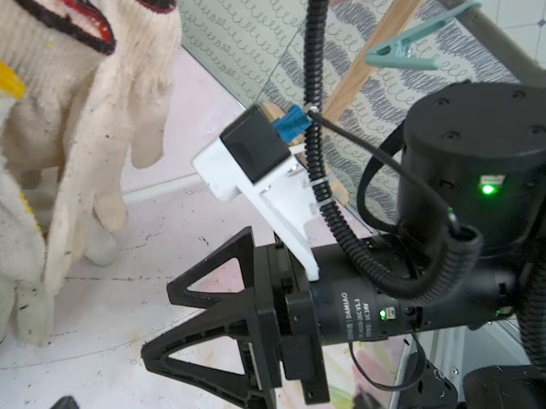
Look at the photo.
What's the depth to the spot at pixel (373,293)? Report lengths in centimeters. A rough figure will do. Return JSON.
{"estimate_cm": 19}
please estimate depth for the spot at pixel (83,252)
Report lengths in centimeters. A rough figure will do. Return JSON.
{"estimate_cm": 28}
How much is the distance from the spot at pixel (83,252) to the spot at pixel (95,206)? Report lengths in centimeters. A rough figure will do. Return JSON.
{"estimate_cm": 4}
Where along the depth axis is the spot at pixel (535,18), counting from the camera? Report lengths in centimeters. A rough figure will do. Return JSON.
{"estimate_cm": 45}
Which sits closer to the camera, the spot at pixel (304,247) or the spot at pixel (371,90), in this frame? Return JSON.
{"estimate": "spot at pixel (304,247)"}
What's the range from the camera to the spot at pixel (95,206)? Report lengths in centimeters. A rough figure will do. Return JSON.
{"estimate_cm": 29}
